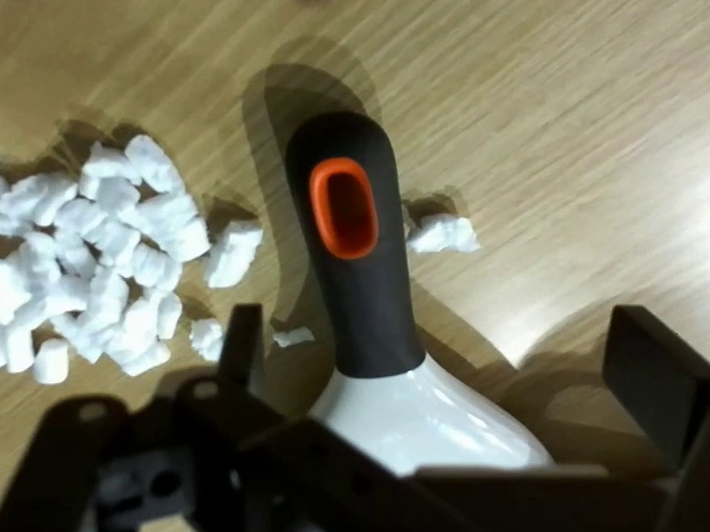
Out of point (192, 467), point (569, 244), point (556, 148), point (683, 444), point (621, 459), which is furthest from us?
point (621, 459)

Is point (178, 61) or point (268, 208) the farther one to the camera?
point (268, 208)

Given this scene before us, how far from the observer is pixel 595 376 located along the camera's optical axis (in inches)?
11.68

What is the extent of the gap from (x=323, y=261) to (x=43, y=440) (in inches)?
5.47

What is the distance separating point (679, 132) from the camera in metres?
0.224

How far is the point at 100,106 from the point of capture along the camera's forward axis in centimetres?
21.6

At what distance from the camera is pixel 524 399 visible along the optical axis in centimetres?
30.6

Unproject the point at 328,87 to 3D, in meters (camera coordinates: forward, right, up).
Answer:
(0.213, -0.009, 0.060)

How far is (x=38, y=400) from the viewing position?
1.006 feet

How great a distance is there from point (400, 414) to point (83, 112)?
0.545 ft

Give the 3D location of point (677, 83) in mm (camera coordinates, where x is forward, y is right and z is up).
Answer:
(214, 104, 59)

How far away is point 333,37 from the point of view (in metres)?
0.203

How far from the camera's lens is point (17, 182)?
9.18 inches

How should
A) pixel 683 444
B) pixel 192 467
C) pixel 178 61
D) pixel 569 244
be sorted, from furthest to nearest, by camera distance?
1. pixel 569 244
2. pixel 178 61
3. pixel 683 444
4. pixel 192 467

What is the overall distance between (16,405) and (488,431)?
22.7cm

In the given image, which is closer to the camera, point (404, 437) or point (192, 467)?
point (192, 467)

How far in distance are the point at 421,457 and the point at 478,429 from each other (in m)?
0.028

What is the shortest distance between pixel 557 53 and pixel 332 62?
0.236 ft

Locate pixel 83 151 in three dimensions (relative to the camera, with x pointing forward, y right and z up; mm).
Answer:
(226, -99, 42)

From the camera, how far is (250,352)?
13.0 centimetres

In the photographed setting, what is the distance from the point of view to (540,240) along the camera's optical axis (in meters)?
0.251

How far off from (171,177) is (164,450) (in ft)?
0.448

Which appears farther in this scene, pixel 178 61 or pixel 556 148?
pixel 556 148
